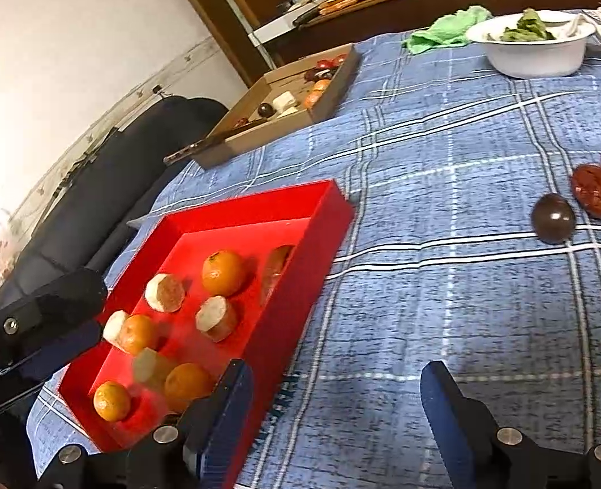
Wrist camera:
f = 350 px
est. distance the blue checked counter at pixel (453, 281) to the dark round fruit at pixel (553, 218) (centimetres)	6.5
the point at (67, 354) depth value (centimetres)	15.8
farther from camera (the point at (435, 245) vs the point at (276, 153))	point at (276, 153)
